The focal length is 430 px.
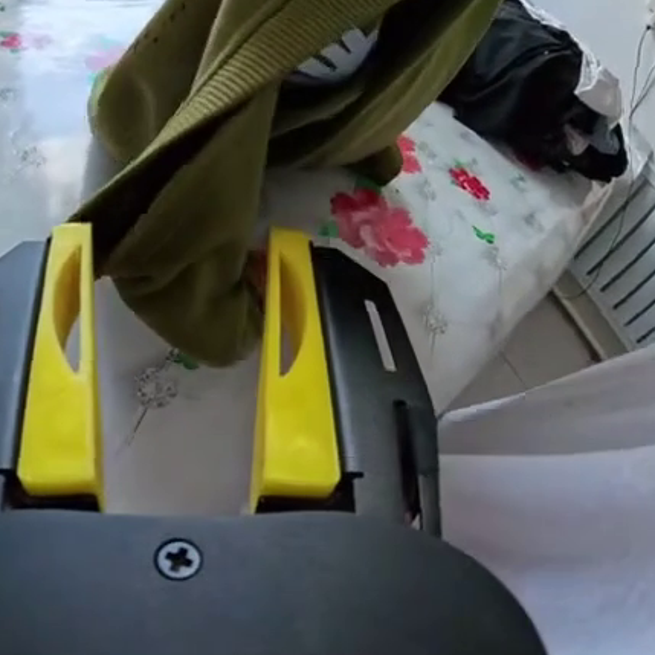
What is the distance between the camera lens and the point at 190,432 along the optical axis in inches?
14.67

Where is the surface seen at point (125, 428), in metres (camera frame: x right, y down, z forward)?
(-0.169, 0.095, 0.348)

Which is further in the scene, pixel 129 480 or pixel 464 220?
pixel 464 220

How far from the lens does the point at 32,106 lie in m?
0.467

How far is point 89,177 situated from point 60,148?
0.072 meters

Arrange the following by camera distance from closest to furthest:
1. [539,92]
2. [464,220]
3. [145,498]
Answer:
[145,498]
[464,220]
[539,92]

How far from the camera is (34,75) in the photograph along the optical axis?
50.0 cm

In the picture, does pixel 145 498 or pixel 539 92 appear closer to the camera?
pixel 145 498

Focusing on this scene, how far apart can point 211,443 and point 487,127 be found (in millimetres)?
1078

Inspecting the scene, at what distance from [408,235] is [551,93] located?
74.1 cm

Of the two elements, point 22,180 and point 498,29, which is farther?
point 498,29

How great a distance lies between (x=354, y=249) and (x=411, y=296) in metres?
0.102

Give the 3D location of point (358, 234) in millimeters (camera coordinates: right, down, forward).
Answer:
(47, -133, 627)

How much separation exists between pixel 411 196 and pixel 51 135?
599 mm

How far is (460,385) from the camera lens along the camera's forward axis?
59.2 cm

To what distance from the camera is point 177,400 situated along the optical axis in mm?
380

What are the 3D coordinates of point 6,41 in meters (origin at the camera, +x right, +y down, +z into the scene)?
(-0.573, -0.521, 0.513)

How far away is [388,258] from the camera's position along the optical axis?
624 mm

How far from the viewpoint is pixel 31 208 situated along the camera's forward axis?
397 millimetres

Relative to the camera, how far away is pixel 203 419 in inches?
15.13

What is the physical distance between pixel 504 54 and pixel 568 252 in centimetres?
55.0

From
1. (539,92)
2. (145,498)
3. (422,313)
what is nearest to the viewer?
(145,498)

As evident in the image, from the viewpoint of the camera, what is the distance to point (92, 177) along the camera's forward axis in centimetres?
45.9
